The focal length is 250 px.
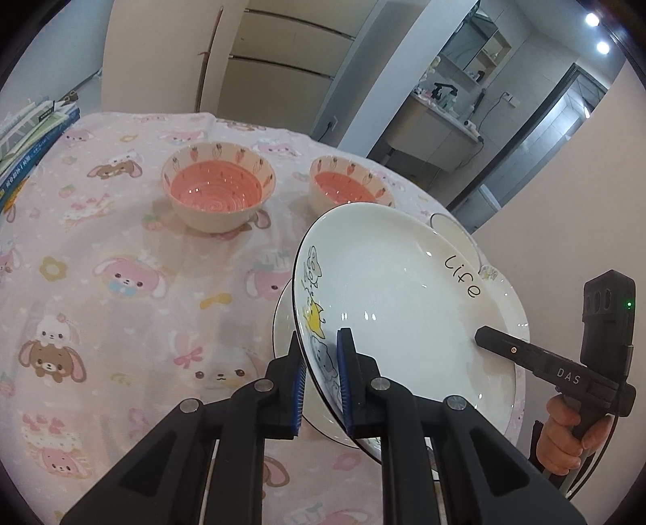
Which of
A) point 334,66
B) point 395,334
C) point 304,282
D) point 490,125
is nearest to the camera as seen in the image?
point 304,282

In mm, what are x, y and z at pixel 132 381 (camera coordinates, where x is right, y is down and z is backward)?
(-156, 89, -144)

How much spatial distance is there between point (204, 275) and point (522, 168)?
3645mm

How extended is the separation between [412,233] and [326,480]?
0.768 feet

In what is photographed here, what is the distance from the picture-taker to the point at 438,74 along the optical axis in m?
1.31

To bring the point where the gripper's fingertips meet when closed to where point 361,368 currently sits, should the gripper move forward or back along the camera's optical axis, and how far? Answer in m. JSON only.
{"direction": "back", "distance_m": 0.044}

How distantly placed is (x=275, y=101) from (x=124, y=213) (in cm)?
109.6

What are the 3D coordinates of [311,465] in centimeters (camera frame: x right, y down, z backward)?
(-1.0, 16.7, -16.7)

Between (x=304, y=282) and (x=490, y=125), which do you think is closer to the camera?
(x=304, y=282)

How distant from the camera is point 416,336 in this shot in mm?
169

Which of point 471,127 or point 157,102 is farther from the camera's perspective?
point 471,127

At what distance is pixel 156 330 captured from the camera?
0.18m

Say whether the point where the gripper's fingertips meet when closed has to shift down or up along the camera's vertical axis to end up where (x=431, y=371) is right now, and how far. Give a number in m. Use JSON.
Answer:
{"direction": "down", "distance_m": 0.037}

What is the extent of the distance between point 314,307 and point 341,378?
0.05 m

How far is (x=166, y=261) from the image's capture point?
0.21m

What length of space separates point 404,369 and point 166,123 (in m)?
0.50

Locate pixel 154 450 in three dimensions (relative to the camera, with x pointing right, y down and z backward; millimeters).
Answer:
(-47, 49, -43)

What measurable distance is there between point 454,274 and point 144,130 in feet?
1.63

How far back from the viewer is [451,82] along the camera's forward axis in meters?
1.37

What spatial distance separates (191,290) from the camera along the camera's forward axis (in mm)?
209

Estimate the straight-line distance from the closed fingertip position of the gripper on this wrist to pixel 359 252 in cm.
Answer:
7.1

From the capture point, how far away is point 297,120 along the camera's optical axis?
1.12 meters

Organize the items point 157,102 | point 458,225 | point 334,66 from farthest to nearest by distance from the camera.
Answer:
1. point 157,102
2. point 334,66
3. point 458,225

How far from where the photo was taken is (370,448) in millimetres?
76

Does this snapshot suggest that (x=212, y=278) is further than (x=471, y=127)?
No

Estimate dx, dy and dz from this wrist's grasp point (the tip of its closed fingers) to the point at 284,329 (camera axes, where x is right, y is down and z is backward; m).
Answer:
(-0.031, 0.011, -0.065)

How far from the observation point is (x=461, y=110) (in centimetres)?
160.1
